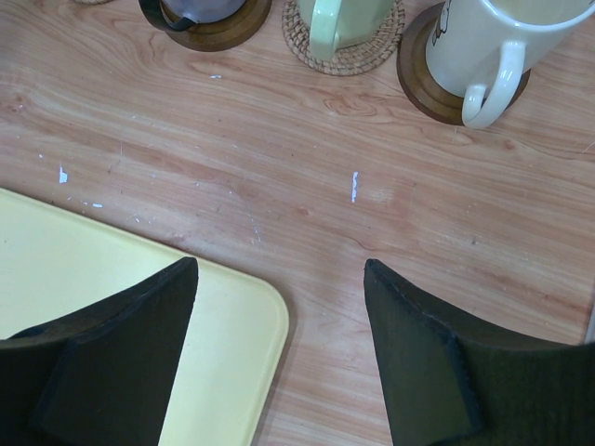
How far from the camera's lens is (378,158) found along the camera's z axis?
1.004 ft

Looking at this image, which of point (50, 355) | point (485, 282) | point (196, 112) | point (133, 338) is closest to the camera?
point (50, 355)

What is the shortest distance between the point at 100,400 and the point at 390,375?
0.079m

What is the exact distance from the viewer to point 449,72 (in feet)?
0.926

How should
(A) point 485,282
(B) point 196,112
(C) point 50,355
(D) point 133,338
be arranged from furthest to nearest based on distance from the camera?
1. (B) point 196,112
2. (A) point 485,282
3. (D) point 133,338
4. (C) point 50,355

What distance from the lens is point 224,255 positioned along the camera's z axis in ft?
0.986

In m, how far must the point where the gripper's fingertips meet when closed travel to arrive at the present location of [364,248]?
0.162

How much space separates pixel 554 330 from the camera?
0.285 meters

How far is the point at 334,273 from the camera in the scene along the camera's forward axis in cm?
29.6

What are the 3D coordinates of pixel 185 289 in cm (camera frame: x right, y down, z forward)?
(-4.0, 2.5, 13.3)

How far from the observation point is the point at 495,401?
56mm

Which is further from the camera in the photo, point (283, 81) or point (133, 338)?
point (283, 81)

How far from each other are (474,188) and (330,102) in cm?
14.2

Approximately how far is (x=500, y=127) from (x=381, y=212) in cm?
12.6

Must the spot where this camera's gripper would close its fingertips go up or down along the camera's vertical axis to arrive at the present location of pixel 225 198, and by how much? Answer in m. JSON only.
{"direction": "up", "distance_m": 0.038}

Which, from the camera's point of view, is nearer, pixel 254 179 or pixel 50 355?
pixel 50 355

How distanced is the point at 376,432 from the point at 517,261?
17.7 cm

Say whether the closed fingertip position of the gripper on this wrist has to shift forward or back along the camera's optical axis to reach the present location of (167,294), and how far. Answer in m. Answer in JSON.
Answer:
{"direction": "back", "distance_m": 0.034}

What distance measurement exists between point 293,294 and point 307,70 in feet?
0.636

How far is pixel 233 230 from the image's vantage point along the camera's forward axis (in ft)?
0.993

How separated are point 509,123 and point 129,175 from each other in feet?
1.080

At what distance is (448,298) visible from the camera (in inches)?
11.44

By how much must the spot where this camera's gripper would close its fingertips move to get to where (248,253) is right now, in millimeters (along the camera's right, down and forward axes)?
(-32, 7, 151)

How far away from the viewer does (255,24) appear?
1.030 feet

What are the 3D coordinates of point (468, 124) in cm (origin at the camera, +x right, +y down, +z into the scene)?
(12.9, -7.2, 26.7)

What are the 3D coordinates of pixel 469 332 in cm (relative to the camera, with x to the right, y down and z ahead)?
(3.7, 2.4, 7.6)

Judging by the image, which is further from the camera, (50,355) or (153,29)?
(153,29)
